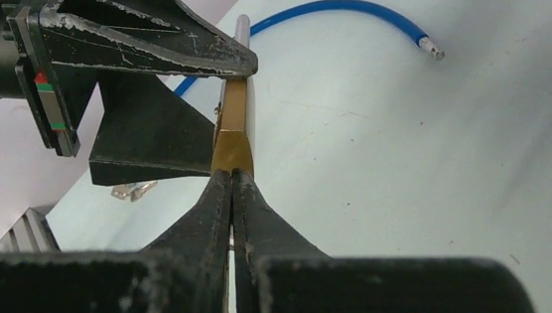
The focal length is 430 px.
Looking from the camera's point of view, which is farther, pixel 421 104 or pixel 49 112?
pixel 421 104

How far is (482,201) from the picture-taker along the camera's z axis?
29.7cm

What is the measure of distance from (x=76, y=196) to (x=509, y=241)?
0.54 metres

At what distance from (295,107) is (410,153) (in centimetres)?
14.7

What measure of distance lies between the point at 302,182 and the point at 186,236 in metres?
0.31

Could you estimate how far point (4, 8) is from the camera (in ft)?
0.54

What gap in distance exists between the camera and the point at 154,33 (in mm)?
168

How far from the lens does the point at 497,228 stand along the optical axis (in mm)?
281

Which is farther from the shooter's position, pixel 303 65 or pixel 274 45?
pixel 274 45

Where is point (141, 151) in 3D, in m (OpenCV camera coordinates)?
(-0.066, -0.002, 0.203)

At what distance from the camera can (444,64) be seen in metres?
0.39

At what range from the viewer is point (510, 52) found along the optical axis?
35.5cm

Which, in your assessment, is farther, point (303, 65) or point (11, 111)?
point (11, 111)

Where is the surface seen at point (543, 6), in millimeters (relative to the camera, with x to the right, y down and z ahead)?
(220, -124, 366)

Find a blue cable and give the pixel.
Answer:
(346, 4)

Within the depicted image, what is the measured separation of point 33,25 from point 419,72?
333mm

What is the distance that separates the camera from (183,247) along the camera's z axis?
8.0 cm

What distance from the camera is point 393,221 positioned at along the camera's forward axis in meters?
0.32
